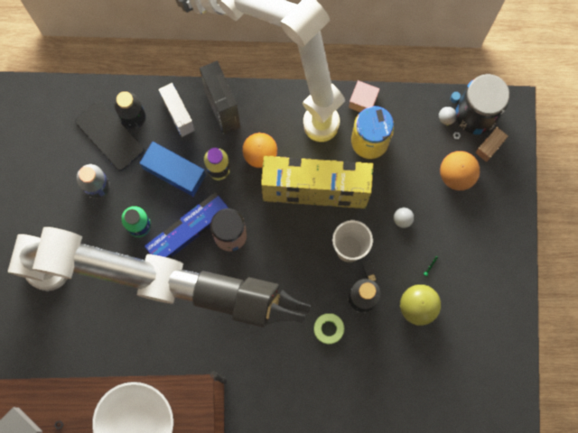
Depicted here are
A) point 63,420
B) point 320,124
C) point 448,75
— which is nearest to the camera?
point 63,420

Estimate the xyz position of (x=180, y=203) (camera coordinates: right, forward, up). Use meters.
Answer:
(-0.221, 2.257, 0.027)

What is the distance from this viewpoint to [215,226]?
83.66 inches

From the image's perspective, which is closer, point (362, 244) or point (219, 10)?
point (219, 10)

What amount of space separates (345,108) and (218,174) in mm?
304

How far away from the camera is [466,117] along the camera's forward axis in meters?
2.211

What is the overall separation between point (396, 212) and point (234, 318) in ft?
1.547

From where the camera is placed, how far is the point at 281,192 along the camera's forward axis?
2161 millimetres

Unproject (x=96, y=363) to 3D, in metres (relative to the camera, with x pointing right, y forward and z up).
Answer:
(-0.382, 2.198, -0.293)

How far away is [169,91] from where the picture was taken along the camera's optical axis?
7.300ft

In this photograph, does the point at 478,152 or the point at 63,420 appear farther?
the point at 478,152

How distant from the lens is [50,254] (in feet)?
6.059

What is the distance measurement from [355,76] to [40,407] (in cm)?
150.8

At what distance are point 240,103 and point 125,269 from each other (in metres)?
0.529

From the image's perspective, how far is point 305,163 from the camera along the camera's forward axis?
211.3 cm

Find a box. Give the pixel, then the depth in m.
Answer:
(176,110), 2.218 m

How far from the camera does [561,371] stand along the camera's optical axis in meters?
2.911

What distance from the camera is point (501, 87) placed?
215.0 cm
